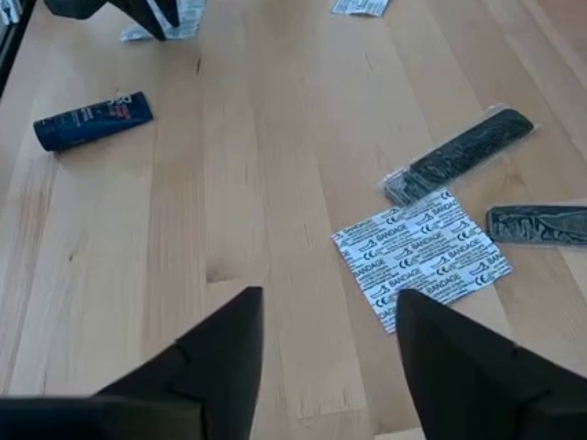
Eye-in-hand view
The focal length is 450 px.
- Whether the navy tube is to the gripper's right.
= no
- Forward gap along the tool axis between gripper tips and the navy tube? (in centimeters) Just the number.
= 32.4
